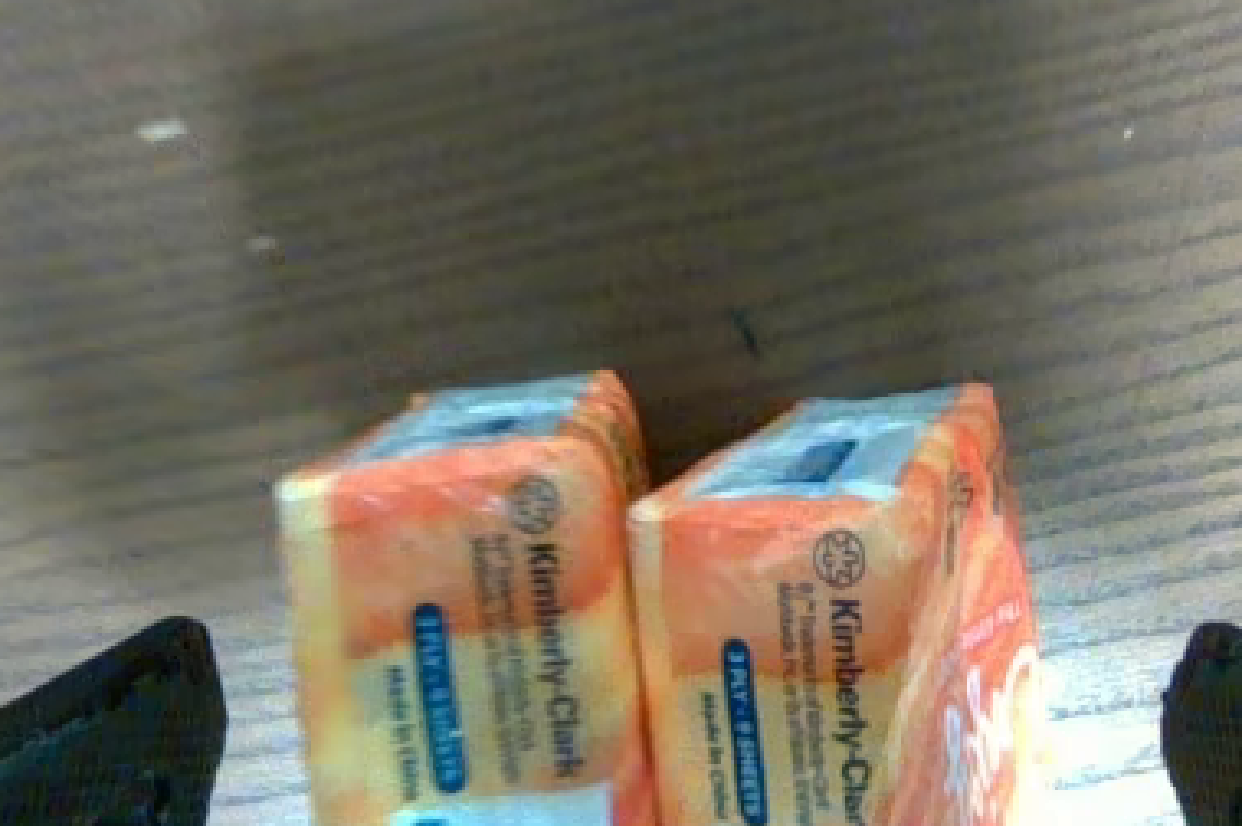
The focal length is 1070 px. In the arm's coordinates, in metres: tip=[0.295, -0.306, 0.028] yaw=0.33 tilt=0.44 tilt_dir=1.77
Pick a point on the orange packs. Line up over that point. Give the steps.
Orange packs: pixel (827, 601)
Spot straight below the gripper: (673, 682)
Gap right in the picture ~ 0.010 m
Gap up in the picture ~ 0.014 m
Picture right, in the arm's axes = (cos(yaw), sin(yaw)) = (cos(0.33), sin(0.33)) = (0.946, 0.324)
Picture up, in the arm's axes = (-sin(yaw), cos(yaw)) = (-0.324, 0.946)
Move = gap right * picture right + gap up * picture up = 0.010 * (0.946, 0.324) + 0.014 * (-0.324, 0.946) = (0.005, 0.016) m
Goal = tip + move = (0.295, -0.306) + (0.005, 0.016) = (0.300, -0.290) m
Length of the move = sqrt(0.005**2 + 0.016**2) = 0.017 m
Lined up already (within 0.02 m)? 0.017 < 0.02, so yes
